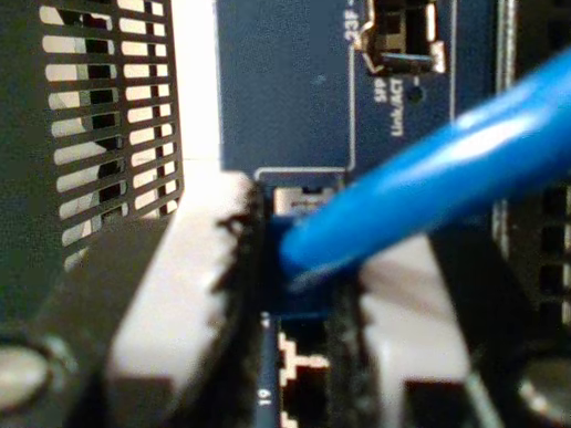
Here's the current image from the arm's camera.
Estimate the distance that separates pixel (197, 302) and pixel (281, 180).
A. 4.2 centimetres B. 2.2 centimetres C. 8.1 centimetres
A

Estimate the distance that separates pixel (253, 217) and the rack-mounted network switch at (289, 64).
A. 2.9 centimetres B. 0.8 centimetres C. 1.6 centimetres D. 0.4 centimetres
A

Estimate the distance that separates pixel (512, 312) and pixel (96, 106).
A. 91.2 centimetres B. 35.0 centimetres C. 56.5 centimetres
B

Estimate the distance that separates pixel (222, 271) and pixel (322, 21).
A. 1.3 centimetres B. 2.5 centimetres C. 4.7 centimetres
C

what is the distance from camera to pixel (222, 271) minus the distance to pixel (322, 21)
-2.7 centimetres

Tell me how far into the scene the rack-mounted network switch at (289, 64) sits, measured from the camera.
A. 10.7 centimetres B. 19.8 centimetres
A

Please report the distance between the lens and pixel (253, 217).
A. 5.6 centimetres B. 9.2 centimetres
B

